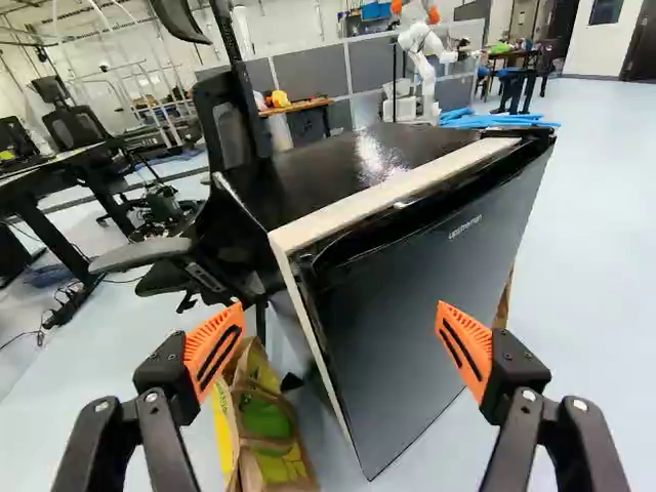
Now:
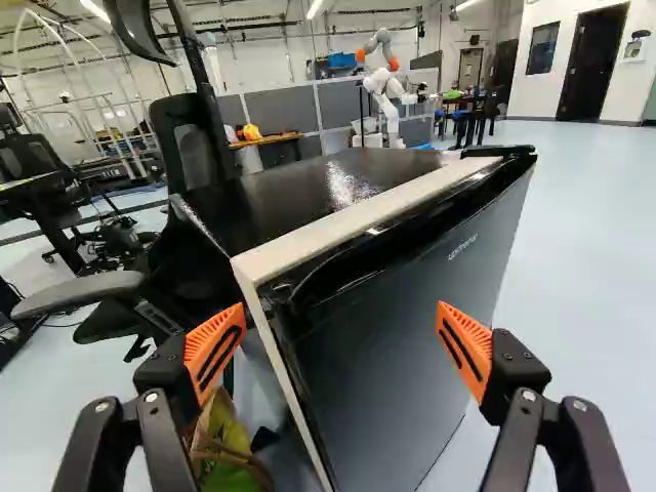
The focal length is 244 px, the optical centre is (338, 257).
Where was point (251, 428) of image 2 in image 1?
[281, 373]
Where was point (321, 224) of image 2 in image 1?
[339, 206]
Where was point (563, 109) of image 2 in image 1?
[628, 67]
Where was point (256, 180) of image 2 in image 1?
[287, 160]
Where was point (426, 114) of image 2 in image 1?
[468, 72]
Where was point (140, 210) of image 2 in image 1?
[179, 178]
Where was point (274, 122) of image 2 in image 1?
[302, 86]
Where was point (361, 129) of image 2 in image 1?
[393, 93]
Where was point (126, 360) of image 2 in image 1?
[178, 311]
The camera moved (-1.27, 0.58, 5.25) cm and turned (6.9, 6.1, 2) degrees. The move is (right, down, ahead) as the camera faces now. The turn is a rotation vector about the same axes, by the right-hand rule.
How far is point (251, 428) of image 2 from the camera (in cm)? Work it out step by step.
In image 1: (281, 373)
Lens distortion: small
Without the rotation = (281, 373) rotated by (-6.9, -6.1, -2) degrees = (253, 419)
Disparity in y = 419 - 428 = -9 px, too small to triangulate
Depth by eye ≈ 79.7 cm
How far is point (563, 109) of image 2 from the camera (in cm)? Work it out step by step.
In image 1: (628, 67)
Lens distortion: too large to triangulate
Depth by eye ≈ 523.1 cm
